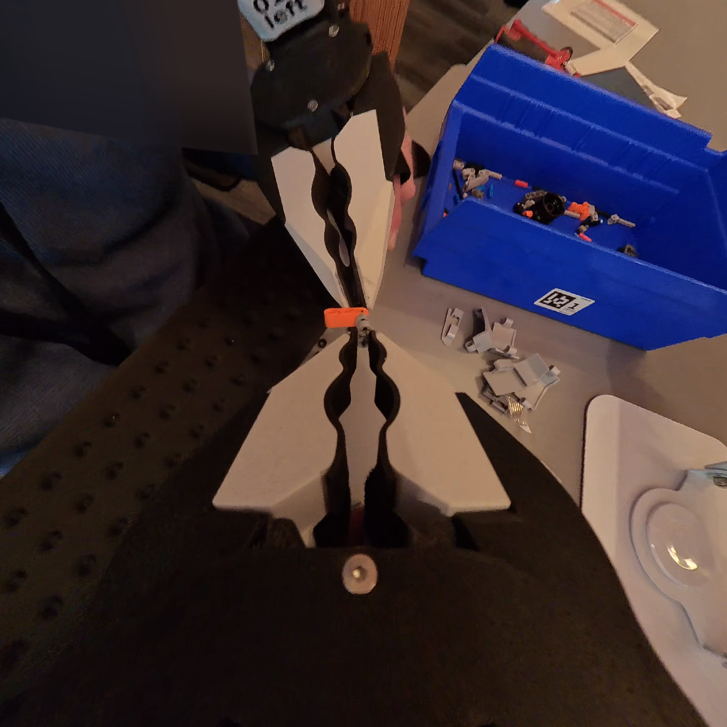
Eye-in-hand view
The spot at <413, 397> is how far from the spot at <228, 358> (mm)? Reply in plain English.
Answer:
Straight-line distance, the spot at <228, 358> to the spot at <413, 397>: 175 mm.
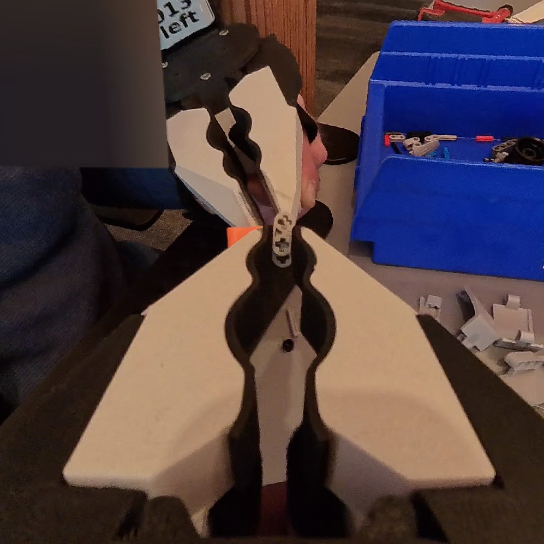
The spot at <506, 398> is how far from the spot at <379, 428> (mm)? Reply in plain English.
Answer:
Straight-line distance, the spot at <379, 428> to the spot at <506, 398>: 24 mm.
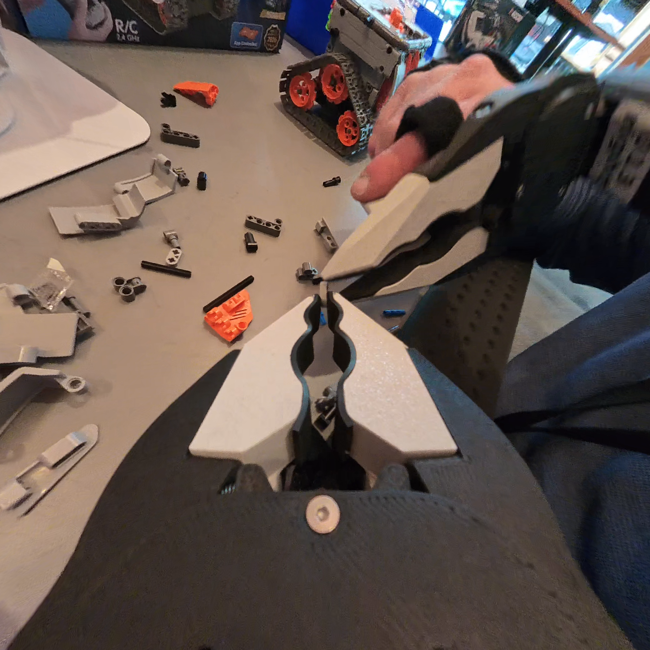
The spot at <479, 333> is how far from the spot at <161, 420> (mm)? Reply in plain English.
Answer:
Straight-line distance, the spot at <161, 420> to the spot at <479, 333>: 268 mm.
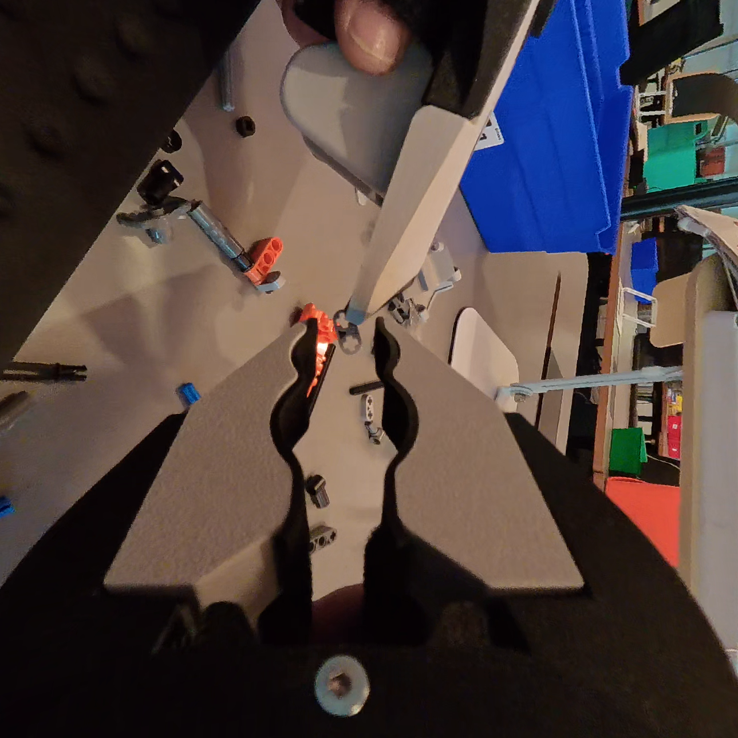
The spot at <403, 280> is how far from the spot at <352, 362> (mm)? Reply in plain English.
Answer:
Straight-line distance, the spot at <352, 362> to the spot at <403, 280>: 120 mm.
